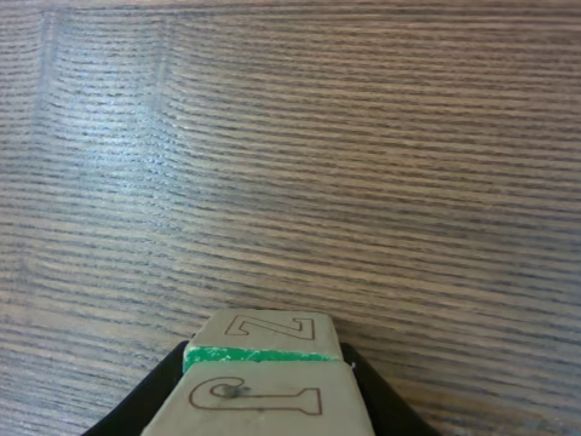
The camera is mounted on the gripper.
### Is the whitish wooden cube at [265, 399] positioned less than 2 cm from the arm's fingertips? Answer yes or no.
no

